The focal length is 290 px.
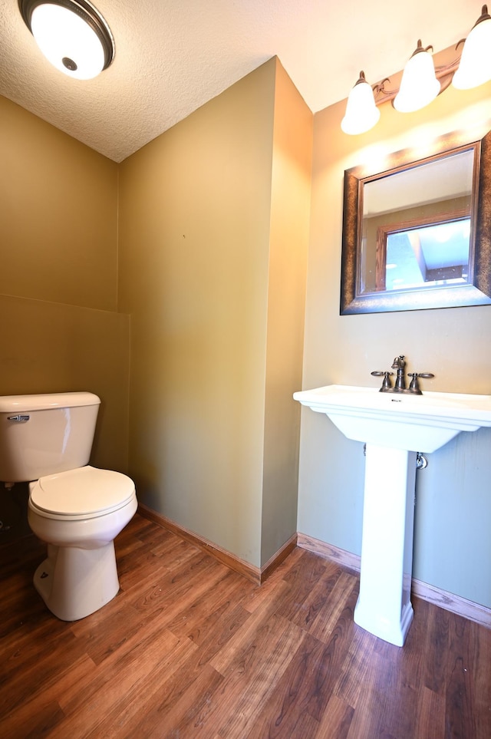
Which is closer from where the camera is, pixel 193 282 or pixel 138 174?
pixel 193 282

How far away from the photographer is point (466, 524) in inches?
46.2

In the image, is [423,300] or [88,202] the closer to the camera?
[423,300]

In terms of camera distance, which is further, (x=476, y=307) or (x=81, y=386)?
(x=81, y=386)

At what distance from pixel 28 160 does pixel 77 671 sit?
2.29 meters

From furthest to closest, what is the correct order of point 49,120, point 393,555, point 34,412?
point 49,120 → point 34,412 → point 393,555

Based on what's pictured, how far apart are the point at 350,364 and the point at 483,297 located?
566 millimetres

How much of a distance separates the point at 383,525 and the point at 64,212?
2.28 meters

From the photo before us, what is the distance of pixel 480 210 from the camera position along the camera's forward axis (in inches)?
44.7

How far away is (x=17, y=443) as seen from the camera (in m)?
1.31

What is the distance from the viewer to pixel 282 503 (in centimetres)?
148

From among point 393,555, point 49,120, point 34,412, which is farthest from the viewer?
point 49,120

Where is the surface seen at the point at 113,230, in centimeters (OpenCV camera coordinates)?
(-89, -93, 196)

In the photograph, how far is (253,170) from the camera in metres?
1.31

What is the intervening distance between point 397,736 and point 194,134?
2474mm

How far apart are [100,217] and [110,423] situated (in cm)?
133

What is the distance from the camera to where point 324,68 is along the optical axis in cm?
130

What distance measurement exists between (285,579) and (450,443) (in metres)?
0.96

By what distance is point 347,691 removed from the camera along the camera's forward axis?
911 mm

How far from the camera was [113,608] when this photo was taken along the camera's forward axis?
3.90 ft

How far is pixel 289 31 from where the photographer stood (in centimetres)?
115

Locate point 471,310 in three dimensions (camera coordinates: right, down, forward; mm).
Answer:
(894, -234, 1150)

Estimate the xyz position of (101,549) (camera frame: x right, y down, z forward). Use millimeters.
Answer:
(-589, 736, 1191)
